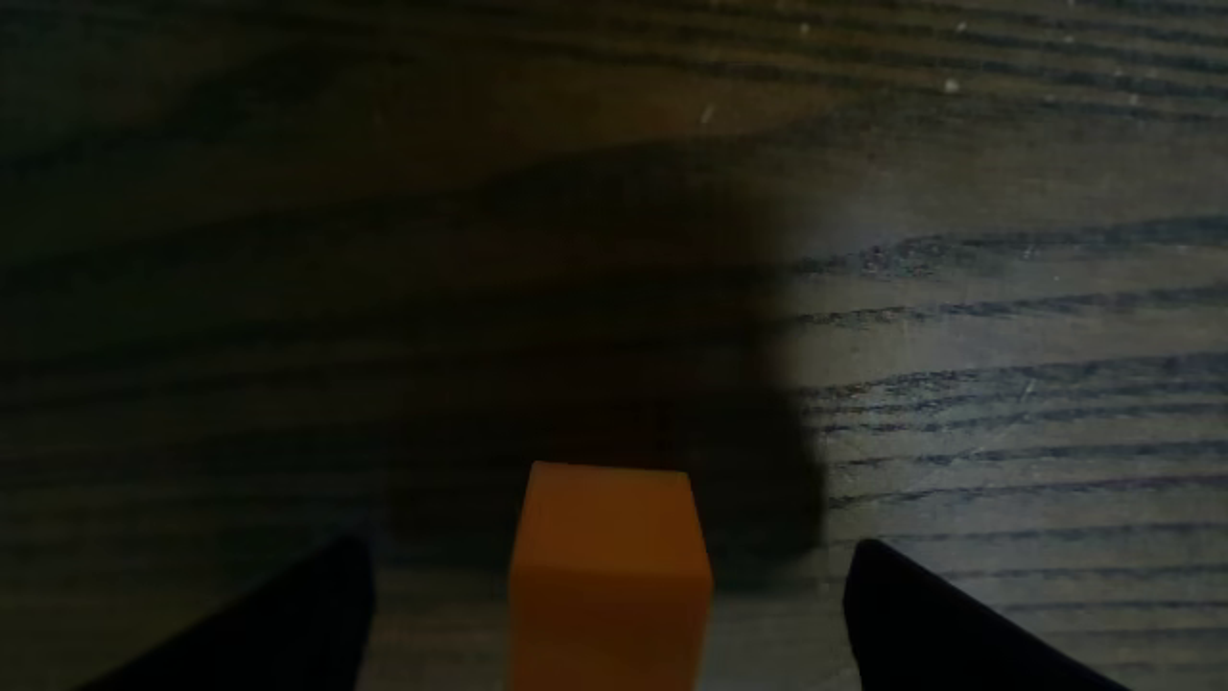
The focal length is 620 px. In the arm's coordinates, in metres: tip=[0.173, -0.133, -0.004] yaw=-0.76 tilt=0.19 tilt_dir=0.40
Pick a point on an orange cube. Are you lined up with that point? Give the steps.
Orange cube: pixel (609, 565)
Going straight down, the gripper lands at: (601, 577)
Offset right in the picture ≈ 0.000 m
Offset up in the picture ≈ 0.016 m
Picture right, in the arm's axes = (cos(yaw), sin(yaw)) = (cos(-0.76), sin(-0.76)) = (0.725, -0.689)
Picture up, in the arm's axes = (-sin(yaw), cos(yaw)) = (0.689, 0.725)
Move = offset right × picture right + offset up × picture up = 0.000 × (0.725, -0.689) + 0.016 × (0.689, 0.725) = (0.011, 0.012) m
Goal = tip + move = (0.173, -0.133) + (0.011, 0.012) = (0.184, -0.121) m
Distance to move = √(0.011² + 0.012²) = 0.016 m
Lined up (within 0.02 m)? 0.016 < 0.02, so yes
